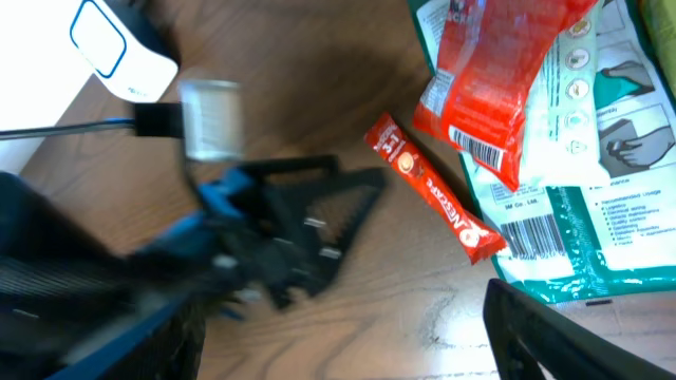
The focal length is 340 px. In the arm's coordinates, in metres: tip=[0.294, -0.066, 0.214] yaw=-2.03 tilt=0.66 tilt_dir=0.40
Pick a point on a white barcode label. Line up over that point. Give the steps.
White barcode label: at (531, 233)
Where the gripper would land: (467, 229)
Gap right in the picture ≈ 0.045 m
Gap up in the picture ≈ 0.000 m
Picture right, in the arm's axes = (cos(yaw), sin(yaw)) = (cos(-2.03), sin(-2.03)) = (-0.443, -0.896)
Picture up, in the arm's axes = (-sin(yaw), cos(yaw)) = (0.896, -0.443)
Move = gap right × picture right + gap up × picture up = 0.045 × (-0.443, -0.896) + 0.000 × (0.896, -0.443) = (-0.020, -0.040) m
New position = tip + move = (0.294, -0.066) + (-0.020, -0.040) = (0.274, -0.106) m
Length of the move = √((-0.020)² + (-0.040)²) = 0.045 m
Lined up before moving (within 0.02 m)? 0.045 ≥ 0.02, so no
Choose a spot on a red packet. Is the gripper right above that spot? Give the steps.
Red packet: at (482, 242)
Where the gripper would land: (467, 229)
Gap right in the picture ≈ 0.011 m
Gap up in the picture ≈ -0.009 m
Picture right, in the arm's axes = (cos(yaw), sin(yaw)) = (cos(-2.03), sin(-2.03)) = (-0.443, -0.896)
Picture up, in the arm's axes = (-sin(yaw), cos(yaw)) = (0.896, -0.443)
Move = gap right × picture right + gap up × picture up = 0.011 × (-0.443, -0.896) + (-0.009) × (0.896, -0.443) = (-0.013, -0.006) m
New position = tip + move = (0.294, -0.066) + (-0.013, -0.006) = (0.281, -0.072) m
Length of the move = √((-0.013)² + (-0.006)²) = 0.014 m
Lined up (within 0.02 m)? 0.014 < 0.02, so yes
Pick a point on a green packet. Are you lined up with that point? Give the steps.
Green packet: at (589, 235)
Where the gripper would land: (467, 229)
Gap right in the picture ≈ 0.080 m
Gap up in the picture ≈ 0.001 m
Picture right, in the arm's axes = (cos(yaw), sin(yaw)) = (cos(-2.03), sin(-2.03)) = (-0.443, -0.896)
Picture up, in the arm's axes = (-sin(yaw), cos(yaw)) = (0.896, -0.443)
Move = gap right × picture right + gap up × picture up = 0.080 × (-0.443, -0.896) + 0.001 × (0.896, -0.443) = (-0.035, -0.072) m
New position = tip + move = (0.294, -0.066) + (-0.035, -0.072) = (0.259, -0.138) m
Length of the move = √((-0.035)² + (-0.072)²) = 0.080 m
Lined up (within 0.02 m)? 0.080 ≥ 0.02, so no
